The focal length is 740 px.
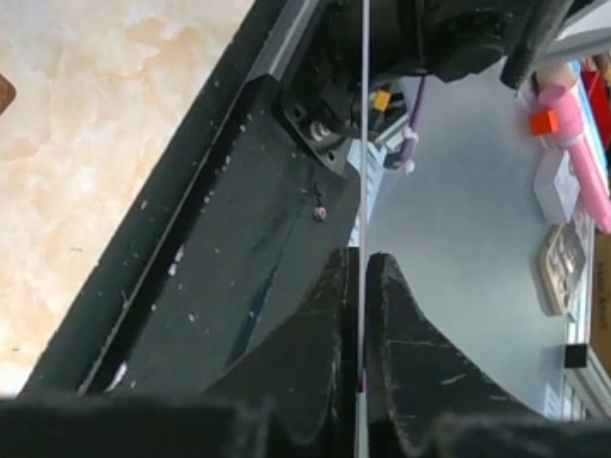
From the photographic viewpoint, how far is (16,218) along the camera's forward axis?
304 millimetres

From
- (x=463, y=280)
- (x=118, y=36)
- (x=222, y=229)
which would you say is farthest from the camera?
(x=463, y=280)

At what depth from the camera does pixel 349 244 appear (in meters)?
0.488

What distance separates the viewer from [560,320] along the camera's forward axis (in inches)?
32.32

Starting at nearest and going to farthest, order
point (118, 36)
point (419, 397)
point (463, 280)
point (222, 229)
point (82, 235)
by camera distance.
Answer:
1. point (419, 397)
2. point (82, 235)
3. point (118, 36)
4. point (222, 229)
5. point (463, 280)

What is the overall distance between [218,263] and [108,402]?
35.8cm

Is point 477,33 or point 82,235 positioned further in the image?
point 477,33

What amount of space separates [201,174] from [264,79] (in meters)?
0.085

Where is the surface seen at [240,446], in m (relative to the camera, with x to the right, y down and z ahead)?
(-0.003, 0.009, 0.033)

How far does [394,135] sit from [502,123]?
26.0cm

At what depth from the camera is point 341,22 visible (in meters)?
0.490

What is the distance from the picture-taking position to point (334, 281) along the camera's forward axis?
12.2 cm

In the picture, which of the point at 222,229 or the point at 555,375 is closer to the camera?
the point at 222,229

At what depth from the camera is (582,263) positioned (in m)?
0.891

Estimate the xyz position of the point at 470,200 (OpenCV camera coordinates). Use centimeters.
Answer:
(15.2, -2.7, 66.4)

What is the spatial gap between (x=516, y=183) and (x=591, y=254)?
0.829 ft

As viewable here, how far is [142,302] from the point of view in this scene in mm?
353

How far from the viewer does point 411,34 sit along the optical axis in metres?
0.462

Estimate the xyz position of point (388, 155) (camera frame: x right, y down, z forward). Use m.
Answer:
(0.064, -0.056, 0.555)

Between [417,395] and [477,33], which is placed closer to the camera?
[417,395]

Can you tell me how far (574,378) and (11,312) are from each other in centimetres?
66.3

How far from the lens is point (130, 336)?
0.343 metres

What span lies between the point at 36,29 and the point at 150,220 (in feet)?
0.336
